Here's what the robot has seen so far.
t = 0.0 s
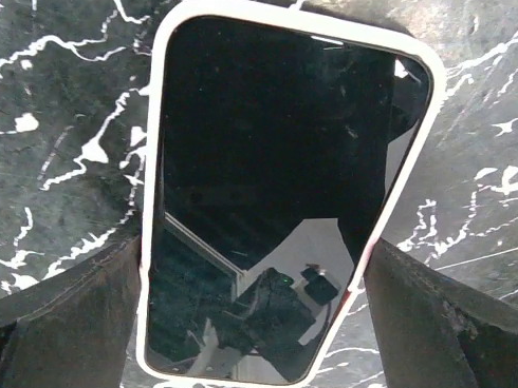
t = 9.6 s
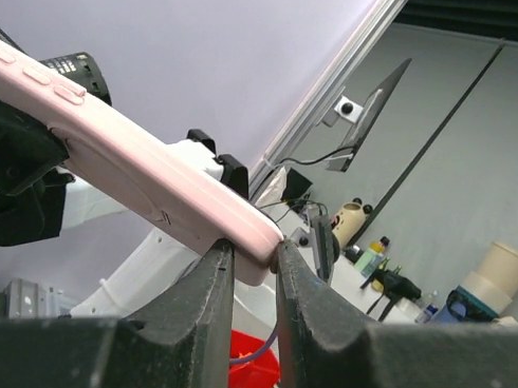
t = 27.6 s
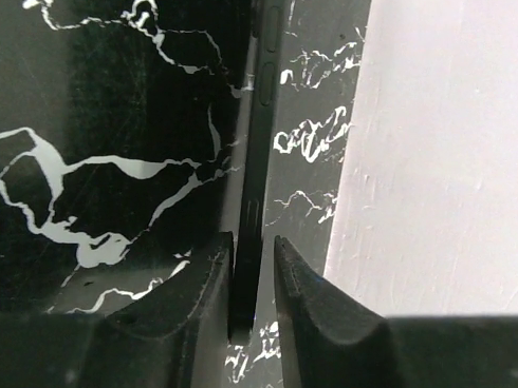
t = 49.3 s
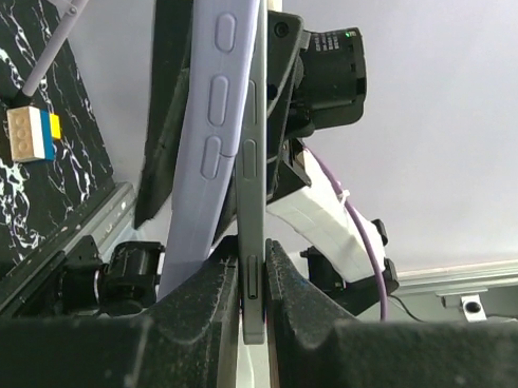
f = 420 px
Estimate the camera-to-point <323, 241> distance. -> ~44.9 cm
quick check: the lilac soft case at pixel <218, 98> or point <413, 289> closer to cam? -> the lilac soft case at pixel <218, 98>
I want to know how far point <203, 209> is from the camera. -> ~11.1 cm
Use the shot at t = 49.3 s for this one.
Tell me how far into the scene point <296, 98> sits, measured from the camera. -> ~30.8 cm
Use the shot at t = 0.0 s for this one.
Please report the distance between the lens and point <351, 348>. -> ~18.3 cm
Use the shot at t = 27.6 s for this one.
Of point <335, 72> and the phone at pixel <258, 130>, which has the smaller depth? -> the phone at pixel <258, 130>
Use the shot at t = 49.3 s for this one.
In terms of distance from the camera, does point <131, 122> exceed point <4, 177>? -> yes
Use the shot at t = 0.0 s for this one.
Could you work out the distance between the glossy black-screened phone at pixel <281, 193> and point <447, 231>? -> ~6.4 cm
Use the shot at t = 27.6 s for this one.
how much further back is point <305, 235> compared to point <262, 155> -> ~16.7 cm
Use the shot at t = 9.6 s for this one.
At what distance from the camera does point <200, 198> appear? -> ~13.1 cm
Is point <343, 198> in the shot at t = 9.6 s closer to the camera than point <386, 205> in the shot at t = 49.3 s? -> no
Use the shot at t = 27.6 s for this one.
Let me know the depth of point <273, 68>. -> ~12.7 cm
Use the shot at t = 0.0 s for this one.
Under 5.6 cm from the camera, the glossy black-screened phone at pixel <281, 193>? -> no
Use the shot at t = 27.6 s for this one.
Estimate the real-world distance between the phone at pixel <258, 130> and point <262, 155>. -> ~0.8 cm
